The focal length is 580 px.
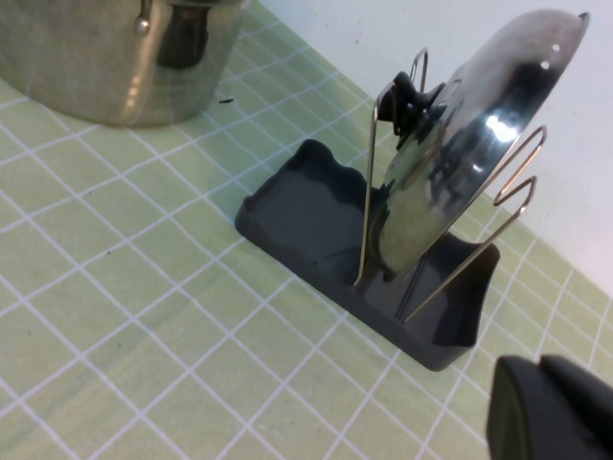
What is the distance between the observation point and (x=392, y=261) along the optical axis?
1.225ft

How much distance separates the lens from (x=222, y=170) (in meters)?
0.483

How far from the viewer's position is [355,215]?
0.518 meters

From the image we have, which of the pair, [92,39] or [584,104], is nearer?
[92,39]

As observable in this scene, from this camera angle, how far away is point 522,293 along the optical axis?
55.3cm

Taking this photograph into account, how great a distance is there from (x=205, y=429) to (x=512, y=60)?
0.263 metres

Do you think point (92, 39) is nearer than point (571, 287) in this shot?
Yes

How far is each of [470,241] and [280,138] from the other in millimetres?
212

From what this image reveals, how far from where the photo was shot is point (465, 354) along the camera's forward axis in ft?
1.532

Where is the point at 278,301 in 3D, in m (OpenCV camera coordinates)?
(-0.019, 0.043, 0.419)

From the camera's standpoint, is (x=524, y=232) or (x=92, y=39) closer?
(x=92, y=39)

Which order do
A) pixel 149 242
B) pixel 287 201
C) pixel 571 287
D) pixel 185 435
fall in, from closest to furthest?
pixel 185 435 → pixel 149 242 → pixel 287 201 → pixel 571 287

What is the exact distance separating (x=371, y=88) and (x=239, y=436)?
45.1cm

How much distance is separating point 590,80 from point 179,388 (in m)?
0.458

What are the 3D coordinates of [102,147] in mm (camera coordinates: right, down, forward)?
(-152, -72, 442)

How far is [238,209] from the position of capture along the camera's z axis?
1.518 feet

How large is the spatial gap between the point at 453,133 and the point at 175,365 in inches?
8.32

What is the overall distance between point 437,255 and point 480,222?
0.331 ft

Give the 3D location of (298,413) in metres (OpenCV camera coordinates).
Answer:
(-0.004, 0.108, 0.370)

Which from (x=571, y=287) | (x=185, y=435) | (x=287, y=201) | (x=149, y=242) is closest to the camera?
(x=185, y=435)

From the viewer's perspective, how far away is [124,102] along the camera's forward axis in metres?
0.441

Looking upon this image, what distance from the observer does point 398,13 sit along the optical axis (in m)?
0.616

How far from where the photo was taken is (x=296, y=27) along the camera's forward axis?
68.6 centimetres
